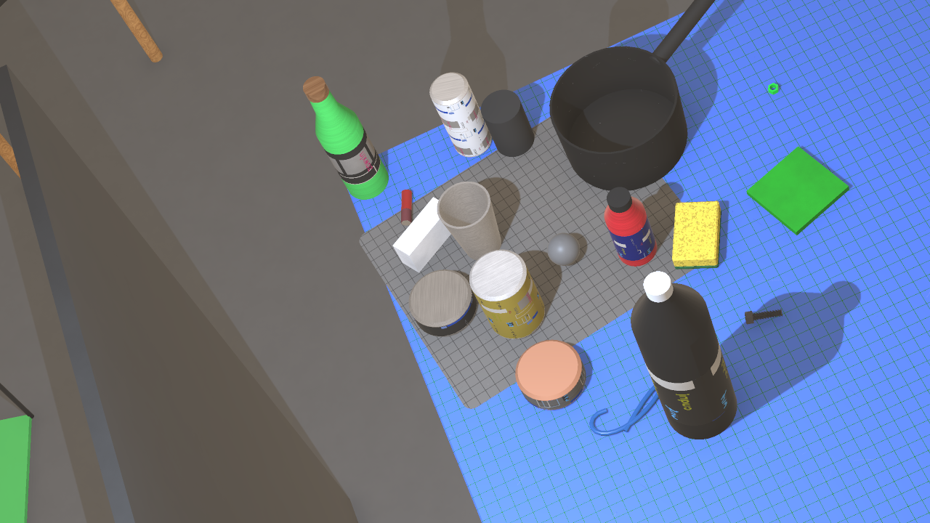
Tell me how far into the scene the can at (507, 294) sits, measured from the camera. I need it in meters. 2.3 m
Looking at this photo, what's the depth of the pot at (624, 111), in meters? 2.6 m
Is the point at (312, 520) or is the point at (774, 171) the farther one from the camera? the point at (312, 520)
